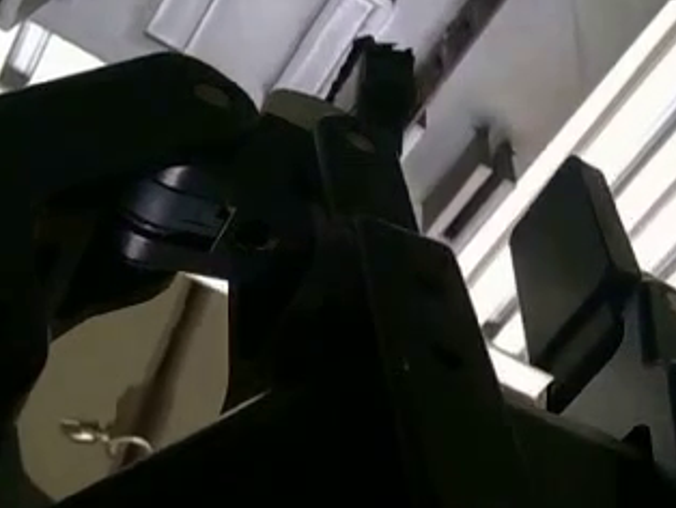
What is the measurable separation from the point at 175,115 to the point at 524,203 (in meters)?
0.223

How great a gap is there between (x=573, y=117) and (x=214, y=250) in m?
0.210

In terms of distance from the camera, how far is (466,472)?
69 millimetres

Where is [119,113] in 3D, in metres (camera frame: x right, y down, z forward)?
(-0.024, -0.016, 0.097)

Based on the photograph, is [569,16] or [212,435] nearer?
[212,435]

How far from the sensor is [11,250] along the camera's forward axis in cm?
7.6

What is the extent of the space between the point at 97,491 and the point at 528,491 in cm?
3.4

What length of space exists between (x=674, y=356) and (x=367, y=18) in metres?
0.180

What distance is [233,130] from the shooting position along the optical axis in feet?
0.338

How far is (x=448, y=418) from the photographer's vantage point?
73 mm

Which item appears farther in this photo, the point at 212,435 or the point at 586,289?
the point at 586,289

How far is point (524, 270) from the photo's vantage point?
0.146 m

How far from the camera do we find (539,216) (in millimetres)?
148

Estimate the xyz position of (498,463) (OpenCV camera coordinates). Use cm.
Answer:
(1.3, 1.7, 7.1)

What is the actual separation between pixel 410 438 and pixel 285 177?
0.151 ft

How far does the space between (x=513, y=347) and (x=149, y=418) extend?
0.261 meters

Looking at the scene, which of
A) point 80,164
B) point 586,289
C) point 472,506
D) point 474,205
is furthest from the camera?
point 474,205

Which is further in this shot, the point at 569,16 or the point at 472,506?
the point at 569,16

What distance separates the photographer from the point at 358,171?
4.30 inches

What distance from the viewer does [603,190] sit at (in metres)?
0.138

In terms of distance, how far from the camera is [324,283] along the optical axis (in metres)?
0.094

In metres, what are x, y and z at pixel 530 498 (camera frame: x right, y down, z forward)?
(0.016, 0.020, 0.070)

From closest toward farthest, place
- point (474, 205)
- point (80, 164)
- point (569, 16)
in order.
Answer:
point (80, 164) → point (569, 16) → point (474, 205)
